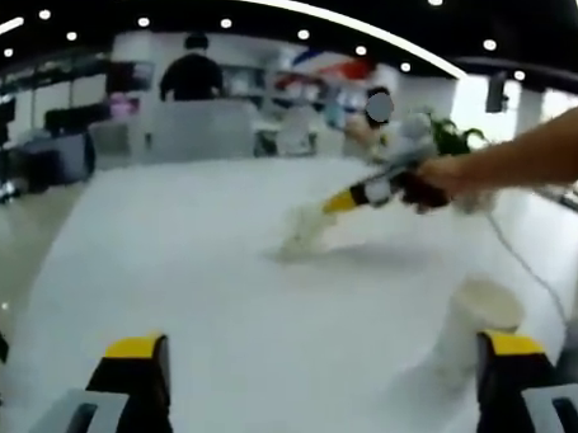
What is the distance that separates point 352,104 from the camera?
5754 mm

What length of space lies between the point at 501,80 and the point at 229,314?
92.21 inches

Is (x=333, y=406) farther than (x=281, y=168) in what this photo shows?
No

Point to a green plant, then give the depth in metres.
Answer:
[447,136], 0.704 metres

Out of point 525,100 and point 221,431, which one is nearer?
point 221,431

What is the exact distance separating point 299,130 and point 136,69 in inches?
79.81

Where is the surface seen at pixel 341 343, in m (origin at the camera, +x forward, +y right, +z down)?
(0.269, 0.055, 0.139)

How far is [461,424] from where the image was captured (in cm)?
15.6

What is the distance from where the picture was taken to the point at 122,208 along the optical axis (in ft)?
1.85

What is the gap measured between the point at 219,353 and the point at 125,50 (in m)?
5.44

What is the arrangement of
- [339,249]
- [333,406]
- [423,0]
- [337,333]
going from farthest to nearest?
[423,0] > [339,249] > [337,333] > [333,406]

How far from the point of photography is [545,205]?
1.07 metres

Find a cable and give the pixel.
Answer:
(518, 258)

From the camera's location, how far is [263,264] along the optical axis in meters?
0.41

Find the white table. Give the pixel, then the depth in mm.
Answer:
(212,291), 339 mm

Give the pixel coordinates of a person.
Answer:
(191, 69)

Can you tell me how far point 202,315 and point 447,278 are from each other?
38.1 cm

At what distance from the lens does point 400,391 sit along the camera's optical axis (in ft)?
0.67

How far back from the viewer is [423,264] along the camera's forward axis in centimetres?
43.2

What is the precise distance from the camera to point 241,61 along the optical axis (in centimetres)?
462.9

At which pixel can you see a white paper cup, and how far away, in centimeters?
[299,238], 40.5 centimeters

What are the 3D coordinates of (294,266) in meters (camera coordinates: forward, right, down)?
(0.411, 0.007, 0.076)
